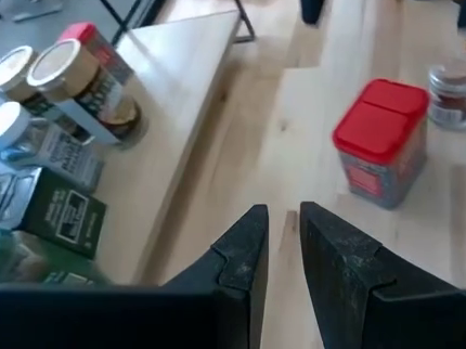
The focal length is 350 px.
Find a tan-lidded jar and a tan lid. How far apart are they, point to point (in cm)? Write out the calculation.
Tan-lidded jar: pixel (67, 75), depth ≈ 30.3 cm
Tan lid: pixel (8, 73), depth ≈ 34.0 cm
Offset in the image plane ≈ 7.9 cm
Depth offset = 34.0 - 30.3 = 3.7 cm
Total distance = √(offset in the image plane² + depth offset²) = √(7.9² + 3.7²) = 8.7 cm
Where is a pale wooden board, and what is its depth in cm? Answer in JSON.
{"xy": [173, 52], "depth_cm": 45.3}
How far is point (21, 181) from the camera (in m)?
0.288
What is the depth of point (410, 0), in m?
0.405
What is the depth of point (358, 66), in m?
0.382
